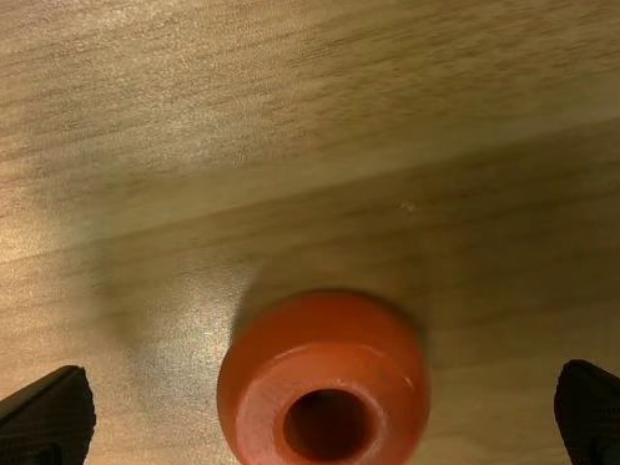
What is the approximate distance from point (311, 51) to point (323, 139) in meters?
0.016

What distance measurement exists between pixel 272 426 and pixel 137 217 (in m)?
0.049

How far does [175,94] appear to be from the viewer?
0.090 meters

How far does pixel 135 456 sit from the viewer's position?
0.389ft

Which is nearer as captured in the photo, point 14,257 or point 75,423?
point 75,423

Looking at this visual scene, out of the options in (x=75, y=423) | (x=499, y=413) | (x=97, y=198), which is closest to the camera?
(x=75, y=423)

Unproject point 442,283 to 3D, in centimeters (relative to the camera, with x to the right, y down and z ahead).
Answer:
(2.9, 1.1, 10.6)

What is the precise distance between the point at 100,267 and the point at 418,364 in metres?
0.068

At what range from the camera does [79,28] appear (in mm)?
85

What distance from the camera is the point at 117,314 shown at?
10.5 centimetres

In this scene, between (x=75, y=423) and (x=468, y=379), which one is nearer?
(x=75, y=423)

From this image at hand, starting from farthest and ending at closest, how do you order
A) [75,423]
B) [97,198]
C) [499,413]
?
[499,413], [97,198], [75,423]

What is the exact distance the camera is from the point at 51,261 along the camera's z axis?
0.100m

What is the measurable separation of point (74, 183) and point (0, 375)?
0.050 m

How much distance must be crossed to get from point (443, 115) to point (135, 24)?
59 millimetres

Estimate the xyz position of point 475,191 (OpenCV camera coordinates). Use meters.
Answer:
(0.034, -0.008, 0.099)

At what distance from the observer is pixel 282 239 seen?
10.1cm

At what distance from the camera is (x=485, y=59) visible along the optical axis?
0.294 ft

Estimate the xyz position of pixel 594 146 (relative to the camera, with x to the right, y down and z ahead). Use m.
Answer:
(0.057, -0.017, 0.096)

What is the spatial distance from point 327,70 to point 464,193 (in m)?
0.037

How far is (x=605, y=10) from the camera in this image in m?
0.087

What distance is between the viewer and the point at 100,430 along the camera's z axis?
0.380 ft

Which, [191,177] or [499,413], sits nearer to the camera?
[191,177]
